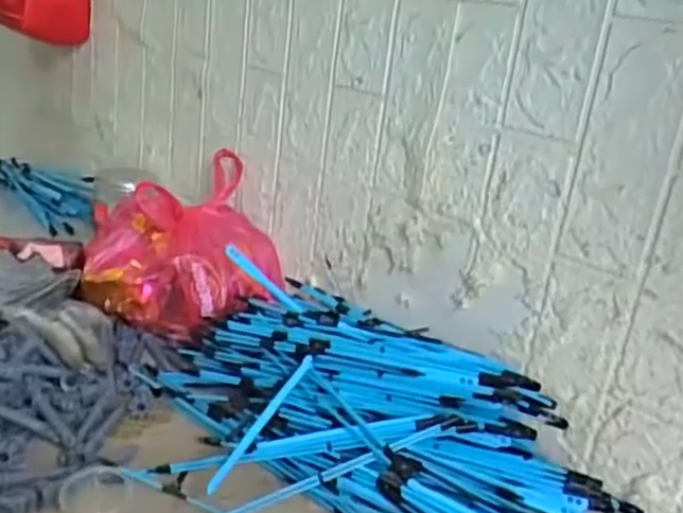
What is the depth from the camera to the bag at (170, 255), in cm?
83.4
